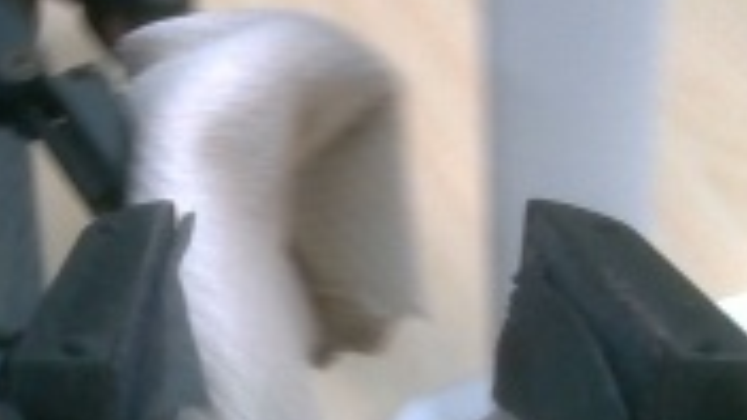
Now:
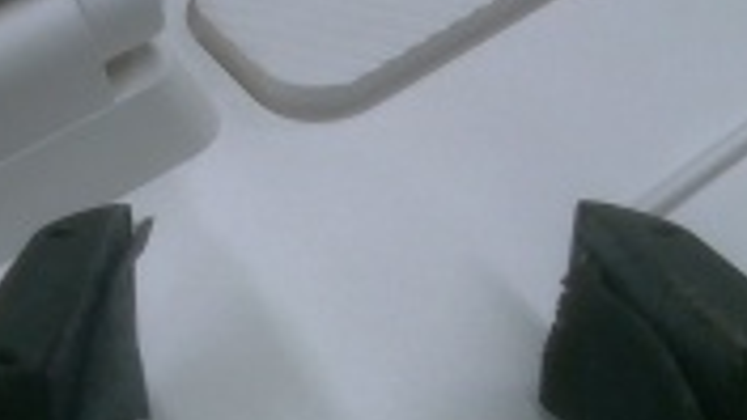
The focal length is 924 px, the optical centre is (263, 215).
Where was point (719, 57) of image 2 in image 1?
out of view
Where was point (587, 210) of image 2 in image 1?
on the gripper
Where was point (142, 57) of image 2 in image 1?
hidden
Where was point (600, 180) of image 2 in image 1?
out of view
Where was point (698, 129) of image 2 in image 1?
out of view
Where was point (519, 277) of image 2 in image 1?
out of view
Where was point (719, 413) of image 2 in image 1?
on the gripper
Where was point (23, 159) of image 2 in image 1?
out of view
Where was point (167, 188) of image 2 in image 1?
out of view
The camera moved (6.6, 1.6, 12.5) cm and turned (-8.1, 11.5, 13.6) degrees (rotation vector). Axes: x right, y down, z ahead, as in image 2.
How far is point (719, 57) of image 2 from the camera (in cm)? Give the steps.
Match in image 1: out of view, so can't triangulate
Depth ≈ 13.5 cm
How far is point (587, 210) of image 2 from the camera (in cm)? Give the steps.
Match in image 1: it moves with the camera, so can't triangulate
Depth ≈ 9.3 cm
